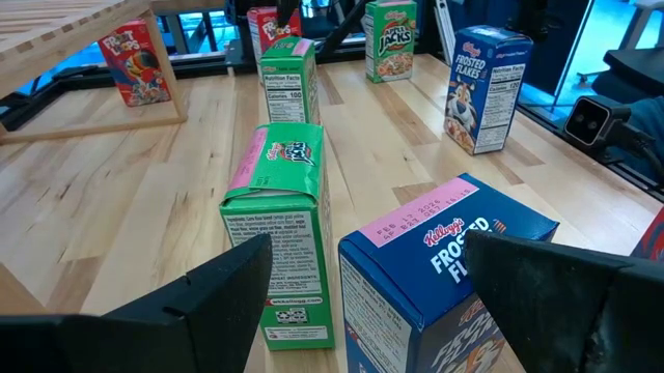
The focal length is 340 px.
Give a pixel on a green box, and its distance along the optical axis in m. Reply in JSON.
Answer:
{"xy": [280, 224], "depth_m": 0.149}

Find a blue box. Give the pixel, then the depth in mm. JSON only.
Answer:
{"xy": [446, 258], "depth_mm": 113}

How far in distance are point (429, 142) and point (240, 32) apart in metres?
0.461

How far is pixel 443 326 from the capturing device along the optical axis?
0.337ft

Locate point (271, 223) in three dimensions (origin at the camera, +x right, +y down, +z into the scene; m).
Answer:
(-0.028, 0.015, 0.149)

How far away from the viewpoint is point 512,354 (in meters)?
0.197

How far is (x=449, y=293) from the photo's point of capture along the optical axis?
0.335 feet

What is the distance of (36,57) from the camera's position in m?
0.199

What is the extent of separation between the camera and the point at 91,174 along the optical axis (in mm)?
397

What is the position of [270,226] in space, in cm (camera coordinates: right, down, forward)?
(-2.9, 1.7, 15.0)

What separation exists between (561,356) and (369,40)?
590 millimetres

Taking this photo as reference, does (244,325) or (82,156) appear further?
(82,156)

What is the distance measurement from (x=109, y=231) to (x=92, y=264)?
1.63 inches

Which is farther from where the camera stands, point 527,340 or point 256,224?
point 256,224

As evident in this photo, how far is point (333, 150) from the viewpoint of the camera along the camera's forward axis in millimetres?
417

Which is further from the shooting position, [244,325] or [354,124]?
[354,124]

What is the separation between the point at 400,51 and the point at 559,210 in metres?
0.392

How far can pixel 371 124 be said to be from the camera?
471 millimetres

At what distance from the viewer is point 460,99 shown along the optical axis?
38.8cm
